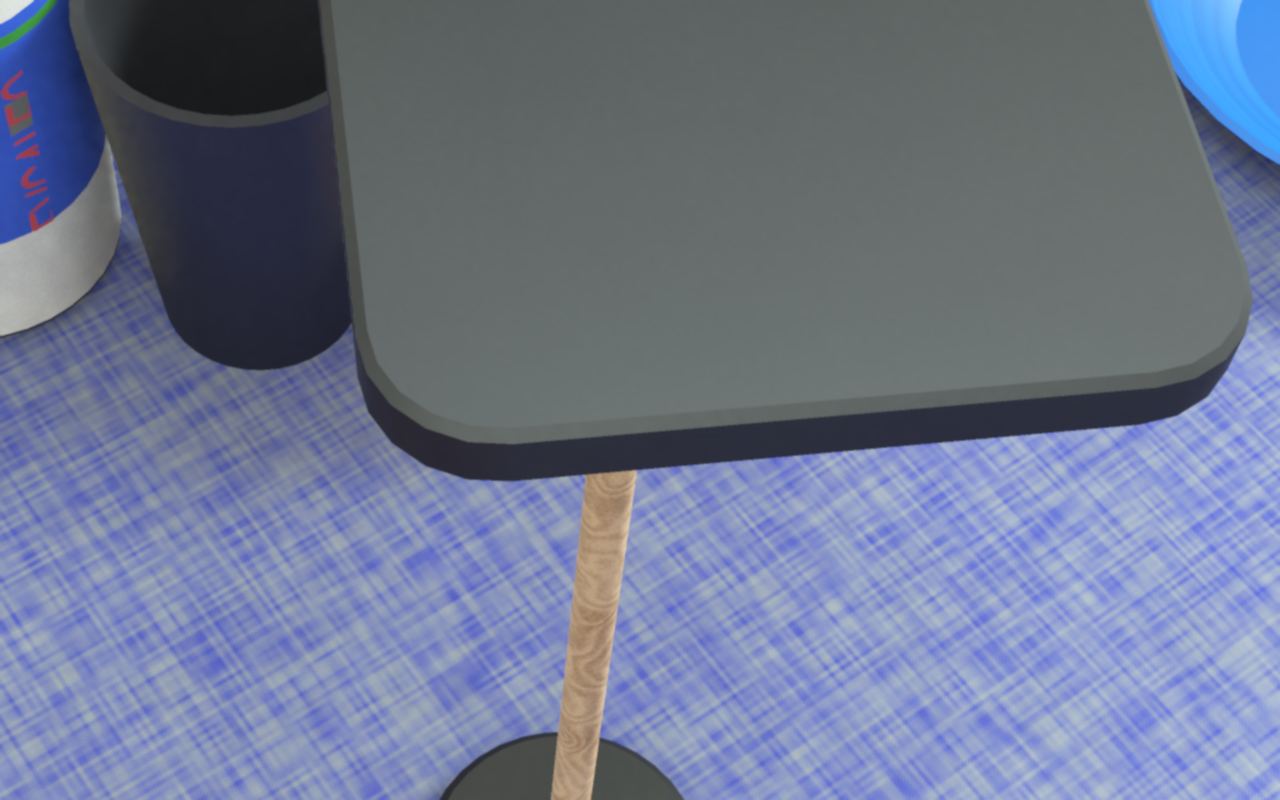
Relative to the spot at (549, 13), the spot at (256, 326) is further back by 300 millimetres.
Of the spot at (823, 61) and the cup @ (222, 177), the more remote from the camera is the cup @ (222, 177).
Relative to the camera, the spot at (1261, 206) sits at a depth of 593 millimetres.
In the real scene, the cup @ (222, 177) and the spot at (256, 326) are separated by 60 millimetres, point to point.
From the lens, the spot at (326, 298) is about 526 millimetres away.
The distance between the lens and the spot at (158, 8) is 503 millimetres.
